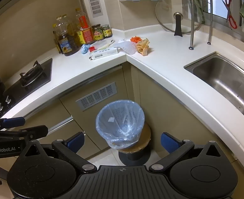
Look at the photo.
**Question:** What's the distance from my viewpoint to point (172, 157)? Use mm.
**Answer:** Approx. 63 mm.

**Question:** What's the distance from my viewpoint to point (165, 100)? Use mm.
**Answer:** Approx. 443 mm.

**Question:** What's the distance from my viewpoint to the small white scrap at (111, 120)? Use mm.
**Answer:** Approx. 687 mm.

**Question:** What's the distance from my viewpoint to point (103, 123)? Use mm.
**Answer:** Approx. 624 mm.

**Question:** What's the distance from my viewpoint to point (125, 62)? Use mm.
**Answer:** Approx. 579 mm.

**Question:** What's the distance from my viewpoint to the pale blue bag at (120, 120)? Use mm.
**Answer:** Approx. 721 mm.

